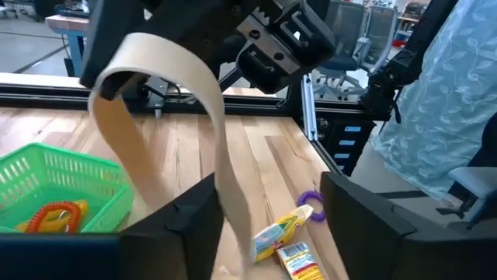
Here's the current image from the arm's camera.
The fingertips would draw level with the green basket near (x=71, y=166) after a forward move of 18.5 centimeters.
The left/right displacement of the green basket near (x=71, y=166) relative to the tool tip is 23.5 centimeters to the left.
